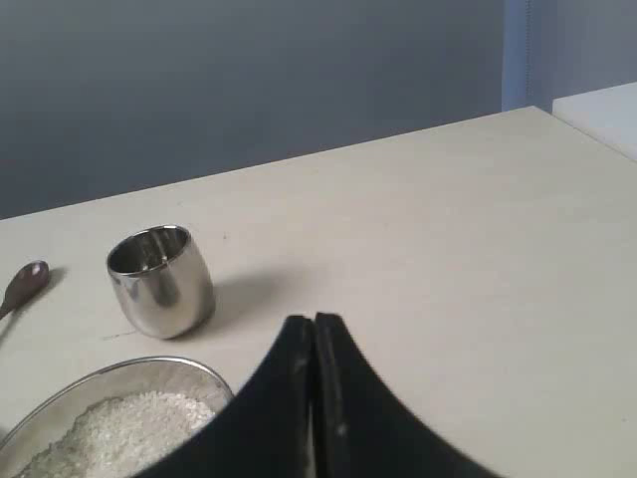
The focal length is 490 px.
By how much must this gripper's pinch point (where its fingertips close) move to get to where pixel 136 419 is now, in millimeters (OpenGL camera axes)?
(-106, -87, -173)

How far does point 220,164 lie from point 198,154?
42 mm

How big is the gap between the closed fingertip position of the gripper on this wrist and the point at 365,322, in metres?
0.274

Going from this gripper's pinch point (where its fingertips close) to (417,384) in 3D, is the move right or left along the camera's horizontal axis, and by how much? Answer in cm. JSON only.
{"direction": "right", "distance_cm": 6.7}

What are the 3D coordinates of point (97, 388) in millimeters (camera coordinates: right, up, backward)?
(-133, -103, -299)

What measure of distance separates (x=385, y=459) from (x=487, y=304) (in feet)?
1.122

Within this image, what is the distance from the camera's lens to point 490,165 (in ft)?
1.863

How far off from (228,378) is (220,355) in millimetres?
27

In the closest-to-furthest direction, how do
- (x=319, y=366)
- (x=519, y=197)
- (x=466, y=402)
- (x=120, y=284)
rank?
1. (x=319, y=366)
2. (x=466, y=402)
3. (x=120, y=284)
4. (x=519, y=197)

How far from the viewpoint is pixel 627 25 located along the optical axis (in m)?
0.565

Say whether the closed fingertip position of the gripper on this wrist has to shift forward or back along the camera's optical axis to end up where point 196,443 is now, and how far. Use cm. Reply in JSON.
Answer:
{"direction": "back", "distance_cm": 5.4}

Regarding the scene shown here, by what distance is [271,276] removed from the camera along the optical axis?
460 mm

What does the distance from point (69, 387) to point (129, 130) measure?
619 millimetres

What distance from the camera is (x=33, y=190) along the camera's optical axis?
2.843 ft

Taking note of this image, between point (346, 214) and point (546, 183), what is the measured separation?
0.687 ft

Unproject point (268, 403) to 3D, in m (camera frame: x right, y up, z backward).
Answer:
(-0.008, -0.029, -0.077)

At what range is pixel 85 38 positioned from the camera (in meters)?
0.754

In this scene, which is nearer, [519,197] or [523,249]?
[523,249]

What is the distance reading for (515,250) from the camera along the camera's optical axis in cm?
43.0

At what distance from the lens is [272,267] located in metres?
0.473

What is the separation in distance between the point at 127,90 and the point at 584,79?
67.5cm

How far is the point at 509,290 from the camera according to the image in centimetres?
38.8

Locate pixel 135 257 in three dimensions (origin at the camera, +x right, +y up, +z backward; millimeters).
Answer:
(-153, -33, -416)

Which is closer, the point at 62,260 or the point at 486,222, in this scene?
the point at 486,222

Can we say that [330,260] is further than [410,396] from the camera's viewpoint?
Yes

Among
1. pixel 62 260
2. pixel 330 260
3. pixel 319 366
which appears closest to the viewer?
pixel 319 366

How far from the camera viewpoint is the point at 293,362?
0.298 ft
